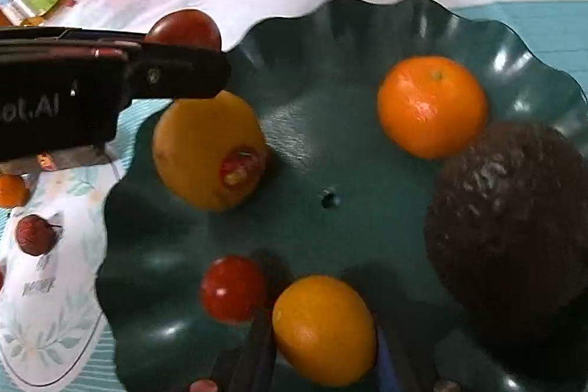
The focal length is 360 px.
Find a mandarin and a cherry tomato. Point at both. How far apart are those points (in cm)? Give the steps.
Mandarin: at (431, 105), depth ≈ 12.6 cm
Cherry tomato: at (233, 289), depth ≈ 13.1 cm
Gap across the image ≈ 10.1 cm
Depth gap = 13.1 - 12.6 = 0.5 cm
Straight-line distance = sqrt(gap across the image^2 + depth gap^2) = sqrt(10.1^2 + 0.5^2) = 10.1 cm
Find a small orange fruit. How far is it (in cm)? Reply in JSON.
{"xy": [325, 322], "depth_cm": 10.3}
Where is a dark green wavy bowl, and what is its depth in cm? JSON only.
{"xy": [507, 64], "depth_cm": 14.2}
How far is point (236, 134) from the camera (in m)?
0.141
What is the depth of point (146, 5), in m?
0.317
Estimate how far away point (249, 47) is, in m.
0.187
